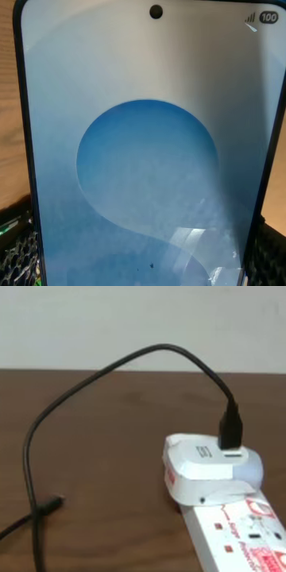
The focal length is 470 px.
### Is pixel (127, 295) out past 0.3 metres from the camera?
Yes.

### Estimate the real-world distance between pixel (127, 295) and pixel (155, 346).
Roughly 0.074 metres.

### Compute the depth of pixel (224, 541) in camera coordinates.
Roughly 0.316 metres.

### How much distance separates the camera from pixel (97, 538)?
Roughly 0.345 metres.

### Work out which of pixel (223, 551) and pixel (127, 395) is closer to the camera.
Pixel (223, 551).

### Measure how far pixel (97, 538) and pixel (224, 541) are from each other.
Roughly 0.092 metres.

